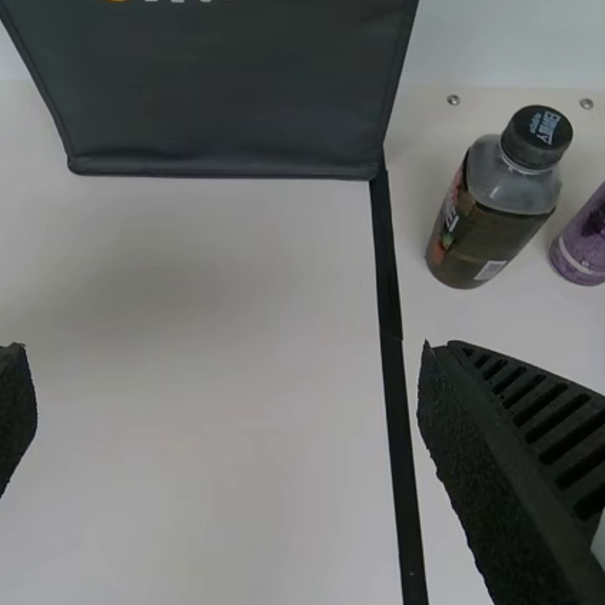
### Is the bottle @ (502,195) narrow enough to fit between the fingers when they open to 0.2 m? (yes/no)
yes

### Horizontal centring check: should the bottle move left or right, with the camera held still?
left

